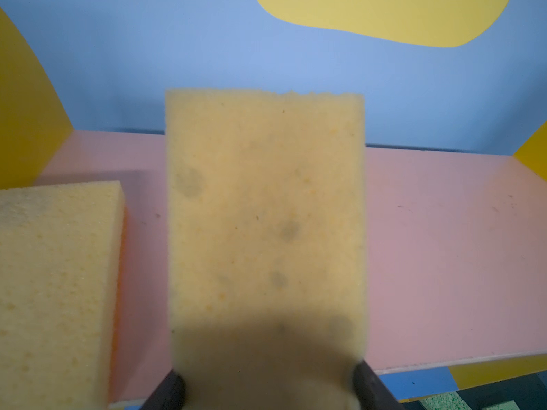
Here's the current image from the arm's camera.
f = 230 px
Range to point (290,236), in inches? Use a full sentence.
Point (290,236) is at a depth of 3 in.
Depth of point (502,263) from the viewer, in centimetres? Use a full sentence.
From the lens, point (502,263) is about 18 cm away.
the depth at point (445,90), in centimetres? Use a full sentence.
Point (445,90) has a depth from the camera of 32 cm.
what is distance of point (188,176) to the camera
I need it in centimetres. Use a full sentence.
Along the camera's viewing axis, point (188,176) is 8 cm out.
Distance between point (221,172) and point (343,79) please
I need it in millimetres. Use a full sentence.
The distance from point (221,172) to point (343,79) is 273 mm.
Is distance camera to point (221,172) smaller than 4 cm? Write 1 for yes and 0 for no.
0
